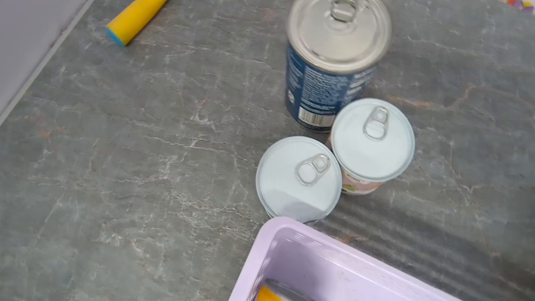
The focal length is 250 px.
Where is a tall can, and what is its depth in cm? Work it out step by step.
Position in the image: (339, 27)
Endpoints: (286, 52), (384, 54)
Span in the image = √((384 − 286)² + (54 − 52)²) = 98 px
Real span ≈ 7.6 cm
Distance from the camera = focal length × real span ÷ span in the image = 250 × 7.6 ÷ 98 = 19.4 cm
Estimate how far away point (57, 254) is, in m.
0.269
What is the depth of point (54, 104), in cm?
30.6
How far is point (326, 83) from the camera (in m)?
0.204
